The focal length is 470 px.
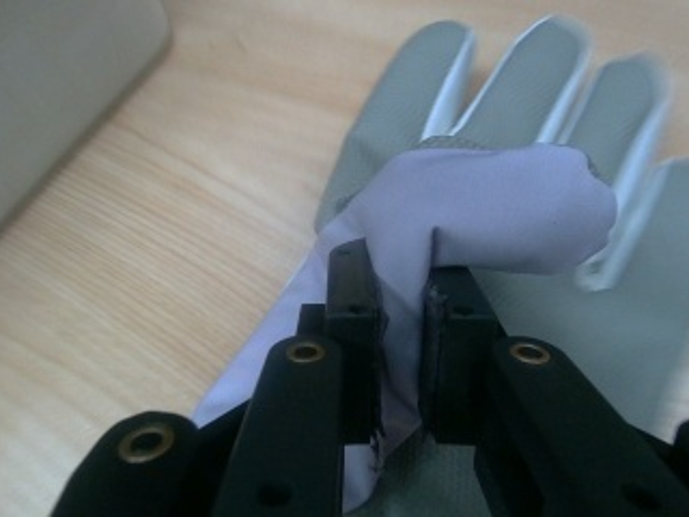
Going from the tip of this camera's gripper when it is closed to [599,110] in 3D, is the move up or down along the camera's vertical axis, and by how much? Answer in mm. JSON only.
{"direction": "up", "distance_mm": 60}

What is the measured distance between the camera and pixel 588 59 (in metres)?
0.190

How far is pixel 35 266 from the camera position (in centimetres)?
18.3

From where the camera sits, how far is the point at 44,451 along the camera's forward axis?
149 millimetres

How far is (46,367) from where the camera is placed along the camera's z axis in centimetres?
16.2

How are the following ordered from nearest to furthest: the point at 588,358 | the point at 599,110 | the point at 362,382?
the point at 362,382 < the point at 588,358 < the point at 599,110

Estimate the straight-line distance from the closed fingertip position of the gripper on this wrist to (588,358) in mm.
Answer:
56

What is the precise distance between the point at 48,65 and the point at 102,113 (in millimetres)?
33

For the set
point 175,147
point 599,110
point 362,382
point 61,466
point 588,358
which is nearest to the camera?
point 362,382

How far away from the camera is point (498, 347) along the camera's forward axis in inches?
2.83

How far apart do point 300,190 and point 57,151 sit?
0.355 ft

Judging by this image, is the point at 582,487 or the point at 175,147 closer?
the point at 582,487

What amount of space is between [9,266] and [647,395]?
0.721ft

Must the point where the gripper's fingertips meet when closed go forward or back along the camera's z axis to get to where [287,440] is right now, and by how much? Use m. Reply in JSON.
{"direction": "back", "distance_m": 0.058}

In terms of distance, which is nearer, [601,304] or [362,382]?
[362,382]

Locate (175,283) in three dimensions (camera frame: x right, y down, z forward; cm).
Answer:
(-6.1, 0.9, 17.0)

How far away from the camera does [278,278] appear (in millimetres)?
165

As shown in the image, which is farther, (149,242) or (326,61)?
(326,61)

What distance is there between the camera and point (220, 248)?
0.174 m

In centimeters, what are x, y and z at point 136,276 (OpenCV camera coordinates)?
(-7.7, 0.7, 17.3)

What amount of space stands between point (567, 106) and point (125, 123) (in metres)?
0.185

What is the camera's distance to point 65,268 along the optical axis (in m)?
0.180

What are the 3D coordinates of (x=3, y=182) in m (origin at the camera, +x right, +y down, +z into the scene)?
(-0.134, -0.030, 0.183)

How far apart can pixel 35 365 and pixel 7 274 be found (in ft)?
0.143

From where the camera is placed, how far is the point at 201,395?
0.149 m

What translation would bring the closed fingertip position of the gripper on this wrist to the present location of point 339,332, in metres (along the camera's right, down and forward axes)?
(-0.010, 0.005, -0.037)

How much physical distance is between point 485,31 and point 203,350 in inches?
6.98
